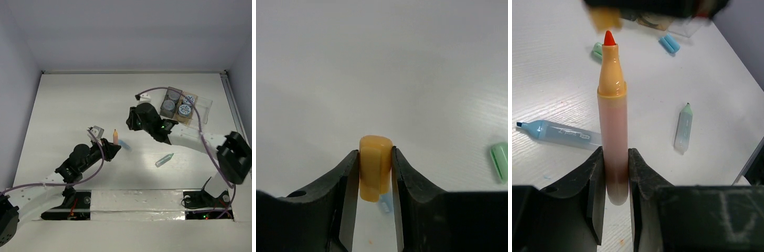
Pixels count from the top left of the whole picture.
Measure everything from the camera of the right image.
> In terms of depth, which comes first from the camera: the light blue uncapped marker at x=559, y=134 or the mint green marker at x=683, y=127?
the light blue uncapped marker
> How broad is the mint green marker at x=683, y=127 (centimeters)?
2.5 centimeters
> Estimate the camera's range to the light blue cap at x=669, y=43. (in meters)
0.429 meters
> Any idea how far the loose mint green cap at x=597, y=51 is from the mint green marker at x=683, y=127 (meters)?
0.188 meters
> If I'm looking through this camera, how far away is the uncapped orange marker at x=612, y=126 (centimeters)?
10.1 centimeters
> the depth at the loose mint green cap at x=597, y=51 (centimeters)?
31.9 centimeters
